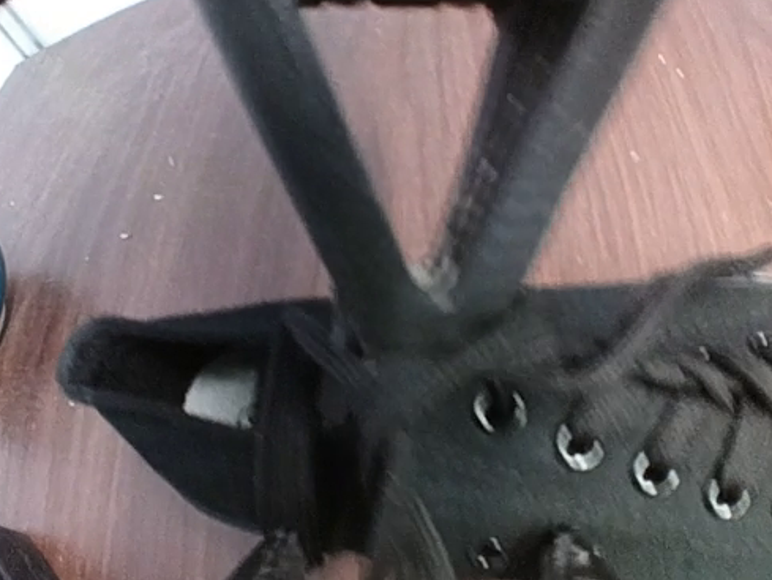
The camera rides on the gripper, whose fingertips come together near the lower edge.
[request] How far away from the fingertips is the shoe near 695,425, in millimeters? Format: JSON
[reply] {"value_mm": 58}
